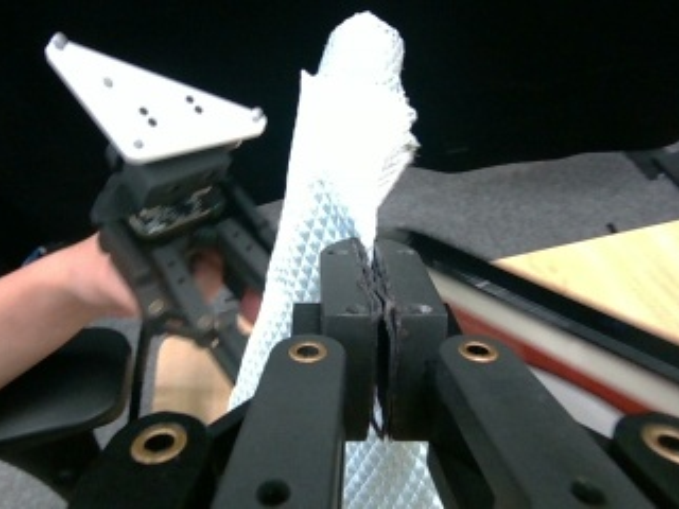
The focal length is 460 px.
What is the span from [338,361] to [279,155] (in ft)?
3.873

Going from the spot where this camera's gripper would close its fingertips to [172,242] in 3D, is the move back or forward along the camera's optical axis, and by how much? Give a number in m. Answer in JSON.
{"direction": "forward", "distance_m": 0.110}

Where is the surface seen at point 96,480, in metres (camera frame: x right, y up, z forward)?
(-0.027, -0.025, 0.050)

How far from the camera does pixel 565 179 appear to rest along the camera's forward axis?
1.392 meters

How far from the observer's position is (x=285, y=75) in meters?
1.040

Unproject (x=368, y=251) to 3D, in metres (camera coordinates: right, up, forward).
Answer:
(0.006, 0.001, 0.101)

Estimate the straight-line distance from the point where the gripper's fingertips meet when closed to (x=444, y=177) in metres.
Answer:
1.427

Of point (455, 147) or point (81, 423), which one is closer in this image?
point (81, 423)

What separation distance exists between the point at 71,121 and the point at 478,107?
0.972 meters

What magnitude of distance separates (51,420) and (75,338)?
0.071 meters

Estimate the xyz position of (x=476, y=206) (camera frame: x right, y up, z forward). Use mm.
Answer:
(405, 141, 1375)

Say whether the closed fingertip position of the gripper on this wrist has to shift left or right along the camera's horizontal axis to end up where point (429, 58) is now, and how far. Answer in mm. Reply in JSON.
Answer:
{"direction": "right", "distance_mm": 196}

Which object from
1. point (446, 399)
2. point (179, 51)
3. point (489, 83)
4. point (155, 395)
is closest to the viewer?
point (446, 399)

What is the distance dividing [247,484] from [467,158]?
1296 millimetres

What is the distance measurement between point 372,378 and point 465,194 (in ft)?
4.602

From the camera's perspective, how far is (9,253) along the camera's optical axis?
122.5 centimetres

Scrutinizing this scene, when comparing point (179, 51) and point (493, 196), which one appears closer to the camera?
point (179, 51)

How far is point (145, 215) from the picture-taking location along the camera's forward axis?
213 mm

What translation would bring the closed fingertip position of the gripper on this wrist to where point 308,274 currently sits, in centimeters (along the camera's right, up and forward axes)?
(-1.4, 0.3, 0.5)

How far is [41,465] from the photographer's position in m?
0.396

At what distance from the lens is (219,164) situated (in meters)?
0.205

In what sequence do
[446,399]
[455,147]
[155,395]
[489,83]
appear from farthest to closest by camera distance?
[455,147] → [489,83] → [155,395] → [446,399]

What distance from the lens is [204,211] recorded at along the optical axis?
228 mm

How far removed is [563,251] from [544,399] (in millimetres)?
450

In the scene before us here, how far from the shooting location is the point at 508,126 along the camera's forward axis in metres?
1.189

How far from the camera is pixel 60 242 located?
4.327 ft

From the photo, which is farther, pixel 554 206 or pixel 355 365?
pixel 554 206
